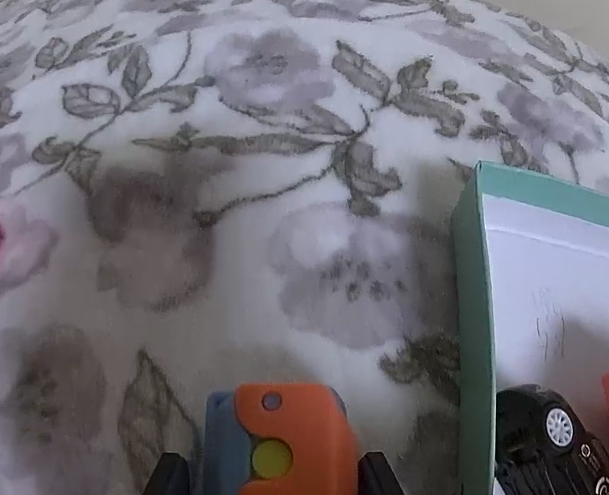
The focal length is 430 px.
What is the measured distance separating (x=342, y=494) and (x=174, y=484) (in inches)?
1.66

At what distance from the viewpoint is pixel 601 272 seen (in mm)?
153

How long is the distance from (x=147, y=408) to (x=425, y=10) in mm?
300

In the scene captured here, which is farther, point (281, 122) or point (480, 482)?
point (281, 122)

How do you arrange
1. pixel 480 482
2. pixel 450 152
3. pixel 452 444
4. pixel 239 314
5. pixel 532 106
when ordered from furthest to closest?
1. pixel 532 106
2. pixel 450 152
3. pixel 239 314
4. pixel 452 444
5. pixel 480 482

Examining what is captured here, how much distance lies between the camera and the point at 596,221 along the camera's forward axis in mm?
148

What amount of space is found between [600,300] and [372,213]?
101 millimetres

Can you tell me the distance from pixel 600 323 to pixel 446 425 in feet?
0.27

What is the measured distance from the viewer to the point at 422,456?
0.379ft

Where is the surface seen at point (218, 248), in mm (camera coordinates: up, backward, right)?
(0, -152, -30)

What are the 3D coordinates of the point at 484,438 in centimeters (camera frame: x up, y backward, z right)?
(-4.6, -9.5, 4.7)

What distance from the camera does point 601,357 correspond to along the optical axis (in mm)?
133

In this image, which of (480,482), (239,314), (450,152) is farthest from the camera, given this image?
(450,152)

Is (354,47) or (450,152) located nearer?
(450,152)

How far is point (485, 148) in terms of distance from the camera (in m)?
0.19

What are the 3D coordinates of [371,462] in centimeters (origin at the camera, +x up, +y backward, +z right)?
(-5.5, -10.2, 1.9)

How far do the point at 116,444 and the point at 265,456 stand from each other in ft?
0.17

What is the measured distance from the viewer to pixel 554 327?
13.8cm

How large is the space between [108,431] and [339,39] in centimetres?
22.5

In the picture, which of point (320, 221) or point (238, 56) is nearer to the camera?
point (320, 221)

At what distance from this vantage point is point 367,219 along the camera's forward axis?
0.530 ft

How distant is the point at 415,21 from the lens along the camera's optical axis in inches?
10.03

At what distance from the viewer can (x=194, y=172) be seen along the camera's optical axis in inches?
6.78
